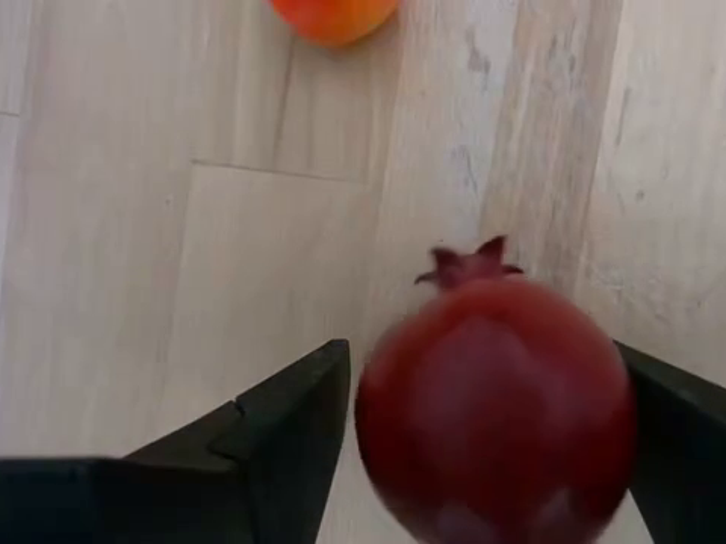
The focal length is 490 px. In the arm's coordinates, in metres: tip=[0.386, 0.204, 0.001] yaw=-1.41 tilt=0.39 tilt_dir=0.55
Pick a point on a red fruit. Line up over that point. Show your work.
Red fruit: at (495, 401)
Spot straight below the gripper: (469, 359)
Error right in the image ≈ 0.006 m
Error up in the image ≈ -0.001 m
Image right, in the arm's axes = (cos(yaw), sin(yaw)) = (cos(-1.41), sin(-1.41)) = (0.160, -0.987)
Image up, in the arm's axes = (-sin(yaw), cos(yaw)) = (0.987, 0.160)
Move = error right × image right + error up × image up = 0.006 × (0.160, -0.987) + (-0.001) × (0.987, 0.160) = (0.000, -0.006) m
New position = tip + move = (0.386, 0.204) + (0.000, -0.006) = (0.386, 0.198) m
Length of the move = √(0.000² + (-0.006)²) = 0.006 m
Lined up to begin with (within 0.02 m)? 0.006 < 0.02, so yes
